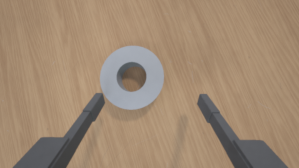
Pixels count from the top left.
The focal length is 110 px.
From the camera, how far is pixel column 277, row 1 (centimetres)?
~13.4 cm
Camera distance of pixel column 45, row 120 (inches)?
~5.4 in
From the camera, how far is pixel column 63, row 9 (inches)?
~6.0 in
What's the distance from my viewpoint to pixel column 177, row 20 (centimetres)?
~14.0 cm
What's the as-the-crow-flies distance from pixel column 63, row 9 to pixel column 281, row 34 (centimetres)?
~27.7 cm
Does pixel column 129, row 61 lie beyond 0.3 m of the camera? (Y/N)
N
